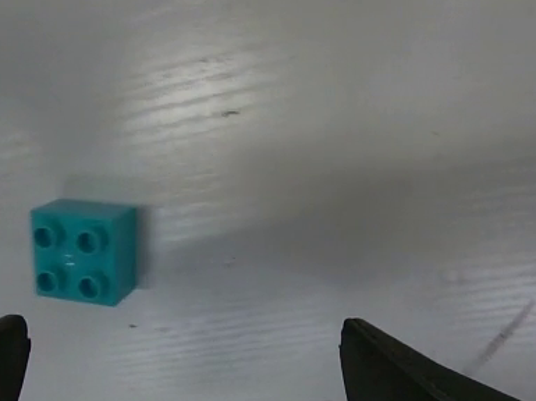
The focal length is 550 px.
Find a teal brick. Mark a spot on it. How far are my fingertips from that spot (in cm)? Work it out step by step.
Where the fingertips would meet: at (181, 329), depth ≈ 14.9 cm
Teal brick: at (84, 238), depth ≈ 18.3 cm
Forward = object depth − fingertip depth = 18.3 − 14.9 = 3.4 cm
Right of the fingertips ≈ -3.4 cm
Down from the fingertips ≈ -2.6 cm
Total distance = √(forward² + right² + down²) = √(3.4² + (-3.4)² + (-2.6)²) = 5.5 cm
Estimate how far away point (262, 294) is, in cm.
19.2
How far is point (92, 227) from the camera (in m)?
0.181
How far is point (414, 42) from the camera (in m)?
0.155
